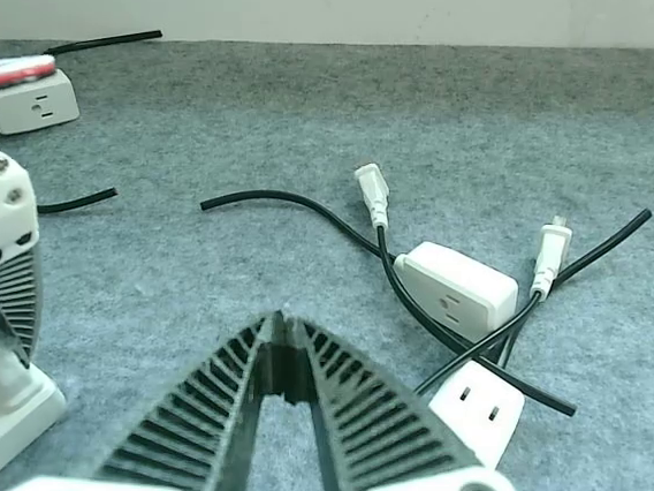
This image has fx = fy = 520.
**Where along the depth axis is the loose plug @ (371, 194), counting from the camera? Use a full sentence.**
The loose plug @ (371, 194) sits 274 mm from the camera.

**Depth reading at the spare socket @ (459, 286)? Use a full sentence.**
Seen from the camera, the spare socket @ (459, 286) lies at a depth of 213 mm.

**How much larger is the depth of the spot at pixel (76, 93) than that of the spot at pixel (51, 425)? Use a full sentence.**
Compared with the spot at pixel (51, 425), the spot at pixel (76, 93) is farther from the lens by 163 mm.

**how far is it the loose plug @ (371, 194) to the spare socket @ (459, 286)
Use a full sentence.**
As the crow flies, the loose plug @ (371, 194) to the spare socket @ (459, 286) is 81 mm.

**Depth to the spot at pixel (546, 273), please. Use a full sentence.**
Looking through the camera, the spot at pixel (546, 273) is about 238 mm away.

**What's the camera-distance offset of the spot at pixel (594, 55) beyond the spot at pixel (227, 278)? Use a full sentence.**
Relative to the camera, the spot at pixel (594, 55) is deeper than the spot at pixel (227, 278) by 162 mm.

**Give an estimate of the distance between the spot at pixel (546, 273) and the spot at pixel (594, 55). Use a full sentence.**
The direct distance between the spot at pixel (546, 273) and the spot at pixel (594, 55) works out to 264 mm.

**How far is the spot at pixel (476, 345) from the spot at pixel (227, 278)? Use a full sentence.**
The estimated distance from the spot at pixel (227, 278) to the spot at pixel (476, 345) is 117 mm.

